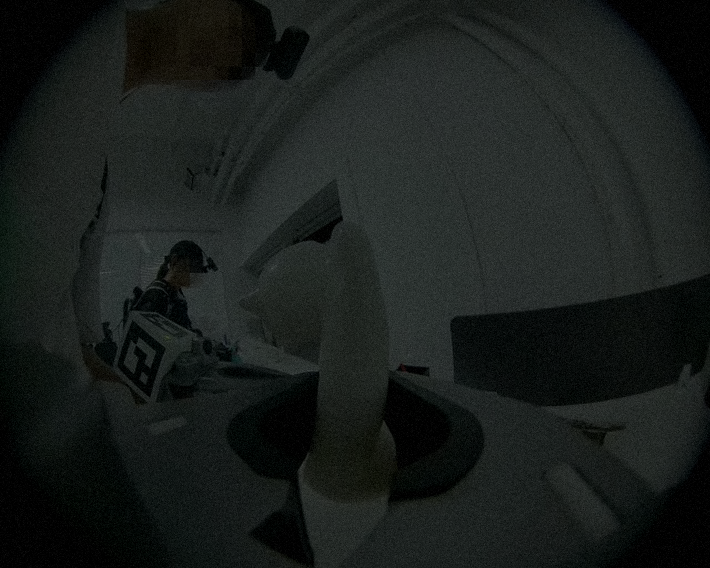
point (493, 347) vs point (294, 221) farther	point (294, 221)
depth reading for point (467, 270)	20.5 inches
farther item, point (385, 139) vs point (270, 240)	point (270, 240)
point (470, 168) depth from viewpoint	18.1 inches
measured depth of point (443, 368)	23.2 inches
